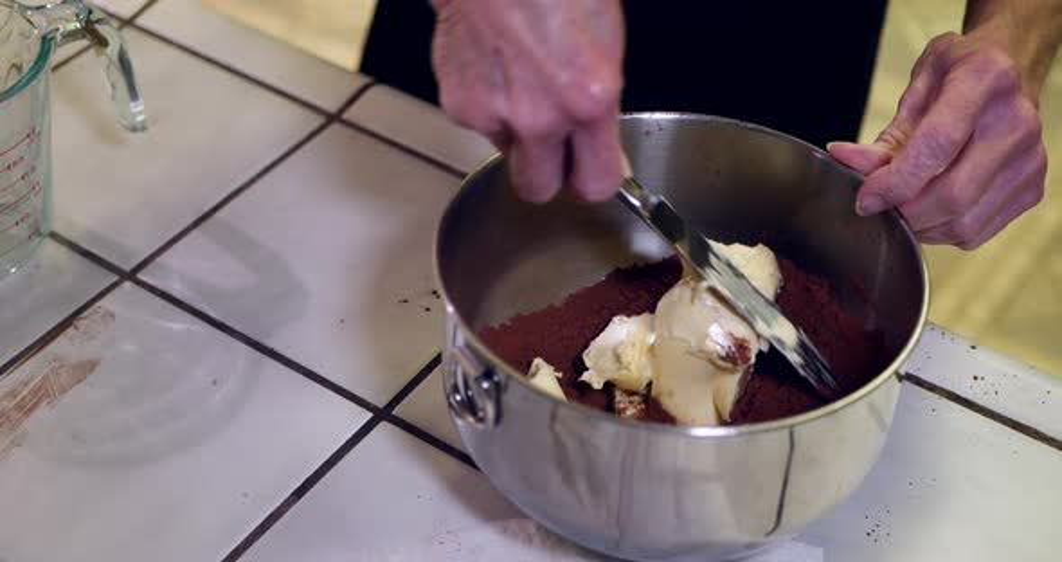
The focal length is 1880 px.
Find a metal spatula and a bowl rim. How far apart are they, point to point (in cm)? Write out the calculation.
Metal spatula: pixel (731, 285), depth ≈ 88.3 cm
Bowl rim: pixel (692, 429), depth ≈ 78.4 cm
Gap across the image ≈ 6.6 cm
Depth gap = 88.3 − 78.4 = 9.9 cm
Distance = √(gap across the image² + depth gap²) = √(6.6² + 9.9²) = 11.9 cm
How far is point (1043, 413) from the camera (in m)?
1.00
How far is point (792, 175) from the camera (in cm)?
94.6
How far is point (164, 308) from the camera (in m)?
1.05
